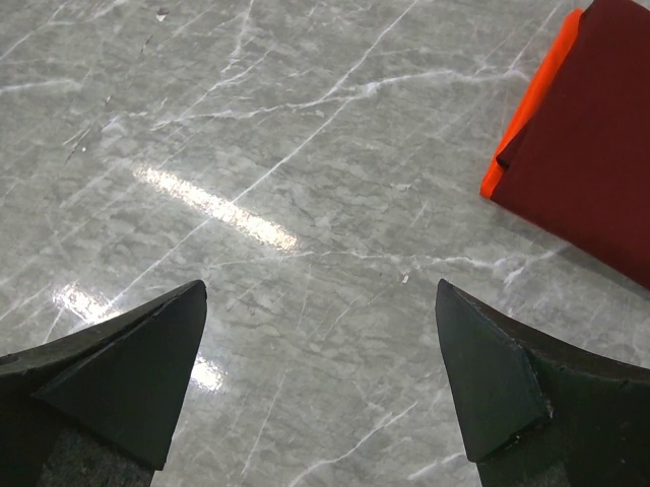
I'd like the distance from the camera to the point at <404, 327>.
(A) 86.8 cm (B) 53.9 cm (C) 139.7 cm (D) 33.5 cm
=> (D)
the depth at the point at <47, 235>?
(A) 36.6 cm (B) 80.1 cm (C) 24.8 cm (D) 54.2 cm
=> (A)
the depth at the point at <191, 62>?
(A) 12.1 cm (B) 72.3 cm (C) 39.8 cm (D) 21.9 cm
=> (C)
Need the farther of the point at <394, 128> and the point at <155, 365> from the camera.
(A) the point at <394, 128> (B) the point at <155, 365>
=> (A)
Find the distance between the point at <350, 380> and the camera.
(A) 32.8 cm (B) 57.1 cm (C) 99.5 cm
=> (A)
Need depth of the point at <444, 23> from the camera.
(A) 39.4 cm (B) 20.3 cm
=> (A)
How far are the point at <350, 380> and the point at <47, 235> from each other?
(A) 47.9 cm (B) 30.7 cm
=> (B)
